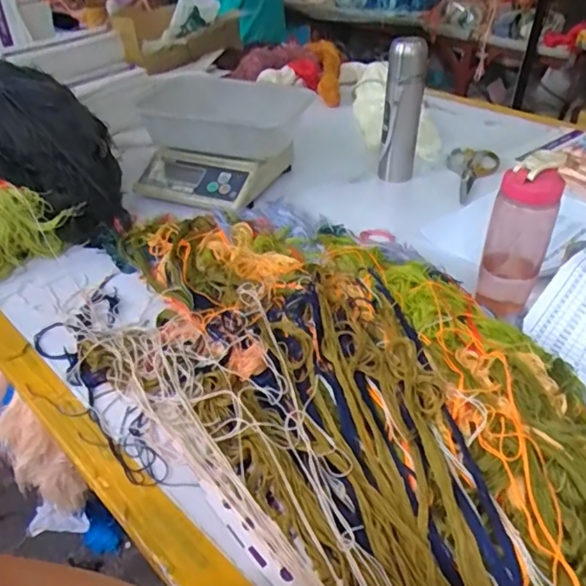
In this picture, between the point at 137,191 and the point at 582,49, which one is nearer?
the point at 137,191

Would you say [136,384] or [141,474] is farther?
[136,384]

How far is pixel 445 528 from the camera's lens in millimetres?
418

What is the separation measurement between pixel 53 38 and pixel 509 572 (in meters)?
1.214

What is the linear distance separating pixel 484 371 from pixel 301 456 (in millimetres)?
183

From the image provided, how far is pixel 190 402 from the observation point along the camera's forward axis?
546mm

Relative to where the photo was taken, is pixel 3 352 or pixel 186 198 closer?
pixel 3 352

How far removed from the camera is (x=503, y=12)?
2219 millimetres

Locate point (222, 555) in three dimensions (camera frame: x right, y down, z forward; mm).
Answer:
(-56, 209, 438)

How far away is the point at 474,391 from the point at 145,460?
12.07 inches

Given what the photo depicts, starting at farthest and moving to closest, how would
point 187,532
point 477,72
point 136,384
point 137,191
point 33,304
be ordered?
point 477,72, point 137,191, point 33,304, point 136,384, point 187,532

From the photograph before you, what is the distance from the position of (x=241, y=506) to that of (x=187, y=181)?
1.999 feet

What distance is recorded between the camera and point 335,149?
116.8 cm

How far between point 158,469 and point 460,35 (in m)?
2.410

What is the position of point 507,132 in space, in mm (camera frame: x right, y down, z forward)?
(464, -347, 1187)

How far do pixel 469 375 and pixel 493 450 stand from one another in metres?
0.076

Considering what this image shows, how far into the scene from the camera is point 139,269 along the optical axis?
736 millimetres

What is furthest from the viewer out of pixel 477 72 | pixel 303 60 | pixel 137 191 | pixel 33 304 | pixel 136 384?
pixel 477 72

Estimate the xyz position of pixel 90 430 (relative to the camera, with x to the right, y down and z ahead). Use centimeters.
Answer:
(-19.6, 13.3, 53.3)

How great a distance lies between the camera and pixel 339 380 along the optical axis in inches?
20.39

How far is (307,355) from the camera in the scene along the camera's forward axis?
0.542m

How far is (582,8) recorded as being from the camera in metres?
2.298

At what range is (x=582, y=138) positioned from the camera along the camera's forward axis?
1.126 m
